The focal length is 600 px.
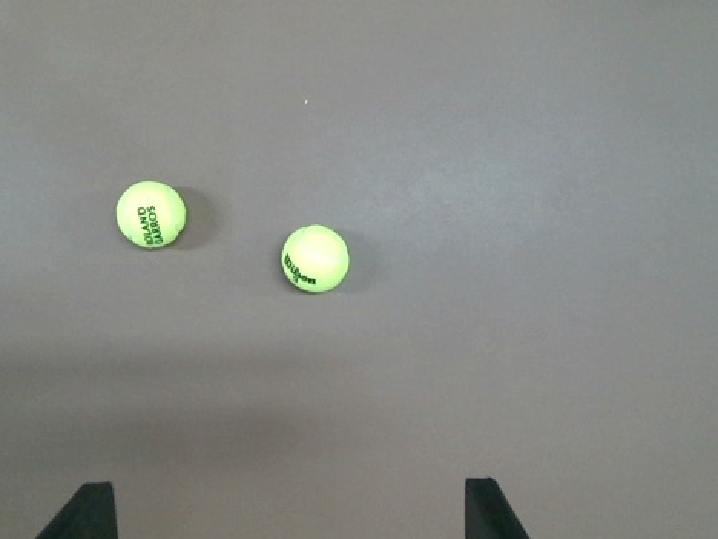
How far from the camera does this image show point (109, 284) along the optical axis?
0.633 metres

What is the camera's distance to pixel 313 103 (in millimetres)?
636

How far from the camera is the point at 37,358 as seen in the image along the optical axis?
63.1 cm

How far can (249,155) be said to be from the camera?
63.5 centimetres

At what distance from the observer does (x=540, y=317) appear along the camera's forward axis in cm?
64.5

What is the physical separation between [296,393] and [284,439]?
0.171 ft

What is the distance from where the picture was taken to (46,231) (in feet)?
2.066

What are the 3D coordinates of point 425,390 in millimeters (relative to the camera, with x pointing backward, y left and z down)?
(-643, -71, 131)

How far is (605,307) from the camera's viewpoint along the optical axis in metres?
0.647

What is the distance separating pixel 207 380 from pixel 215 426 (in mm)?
51

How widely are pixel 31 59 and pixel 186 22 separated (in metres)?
0.174

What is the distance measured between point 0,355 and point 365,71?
0.504 m

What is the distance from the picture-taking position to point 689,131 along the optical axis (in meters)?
0.646

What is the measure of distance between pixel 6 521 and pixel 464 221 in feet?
1.972

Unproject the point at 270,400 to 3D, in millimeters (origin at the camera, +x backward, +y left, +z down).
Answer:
(-639, 96, 141)

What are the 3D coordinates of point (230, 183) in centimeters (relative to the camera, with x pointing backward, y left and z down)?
(-63.5, 13.8, -9.2)

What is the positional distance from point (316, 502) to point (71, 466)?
27.3 cm

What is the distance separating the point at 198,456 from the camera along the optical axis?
2.092ft
